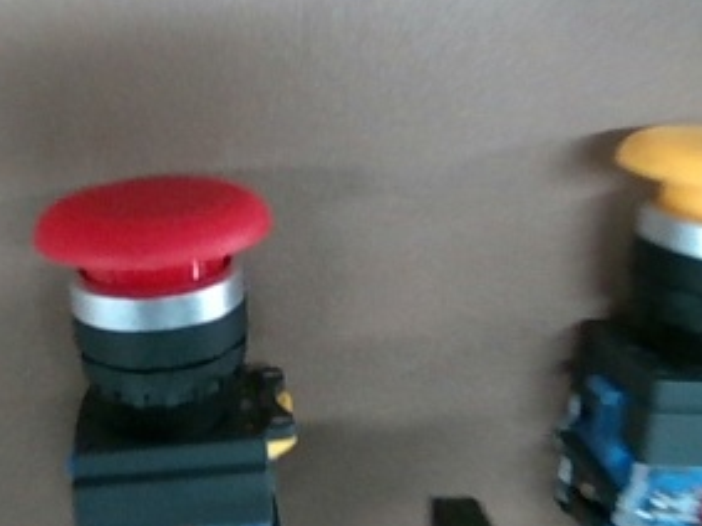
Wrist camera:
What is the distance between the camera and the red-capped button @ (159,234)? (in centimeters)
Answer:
approx. 15.0 centimeters
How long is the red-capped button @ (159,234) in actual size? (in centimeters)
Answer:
approx. 3.6 centimeters
